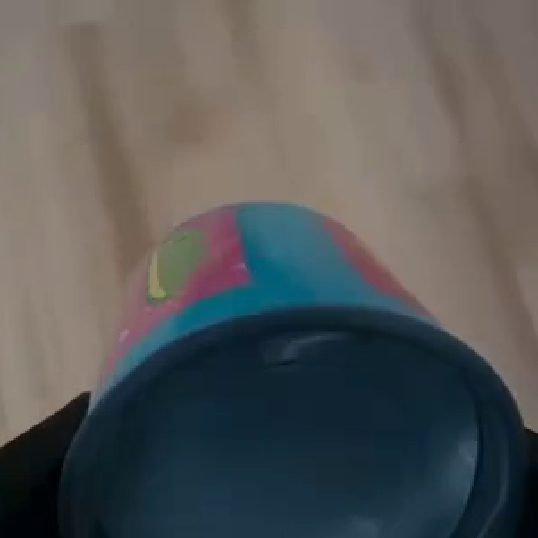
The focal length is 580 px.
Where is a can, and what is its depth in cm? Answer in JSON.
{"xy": [292, 479], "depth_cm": 9.0}
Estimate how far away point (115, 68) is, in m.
0.502
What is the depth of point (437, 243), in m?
0.423
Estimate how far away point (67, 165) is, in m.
0.488
